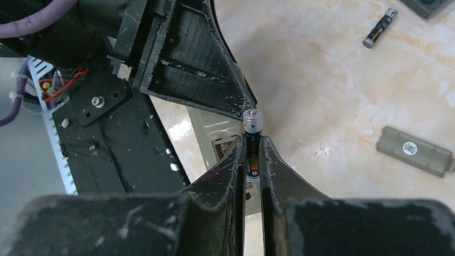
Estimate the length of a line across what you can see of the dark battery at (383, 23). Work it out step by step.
True size ≈ 4.4 cm
Endpoints: (365, 46), (395, 9)
Apparent size = √((395 - 365)² + (46 - 9)²) = 48 px
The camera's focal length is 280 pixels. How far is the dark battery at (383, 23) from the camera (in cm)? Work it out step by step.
Depth = focal length · true size / apparent size = 280 · 4.4 / 48 = 25.7 cm
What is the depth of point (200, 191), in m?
0.078
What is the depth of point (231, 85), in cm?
19.9
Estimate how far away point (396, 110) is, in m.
0.244
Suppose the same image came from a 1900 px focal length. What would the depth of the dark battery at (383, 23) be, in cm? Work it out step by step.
Depth = focal length · true size / apparent size = 1900 · 4.4 / 48 = 174.2 cm
